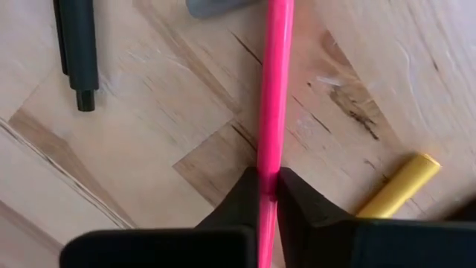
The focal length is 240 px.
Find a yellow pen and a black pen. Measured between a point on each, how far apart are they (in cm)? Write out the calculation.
Yellow pen: pixel (398, 187), depth ~ 10.2 cm
Black pen: pixel (78, 48), depth ~ 8.6 cm
Difference in the image plane ~ 13.7 cm
Depth difference = 10.2 - 8.6 = 1.6 cm
Total distance = sqrt(difference in the image plane**2 + depth difference**2) = sqrt(13.7**2 + 1.6**2) = 13.8 cm
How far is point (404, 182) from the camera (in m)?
0.10
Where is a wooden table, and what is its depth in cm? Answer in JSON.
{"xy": [149, 126], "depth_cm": 10.3}
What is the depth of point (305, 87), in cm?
9.3
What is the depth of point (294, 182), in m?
0.09
